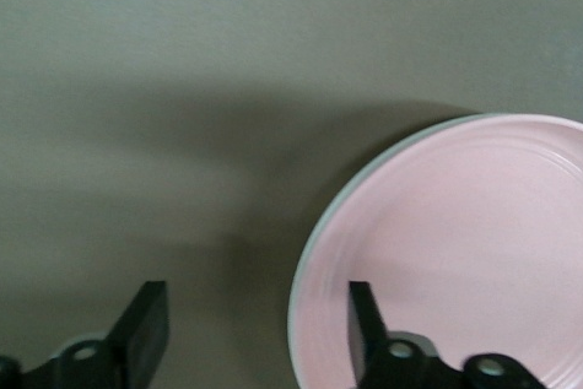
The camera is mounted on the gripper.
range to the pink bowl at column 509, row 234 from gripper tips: 14.7cm
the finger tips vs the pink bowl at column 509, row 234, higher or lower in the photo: lower
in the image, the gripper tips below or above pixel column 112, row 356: above
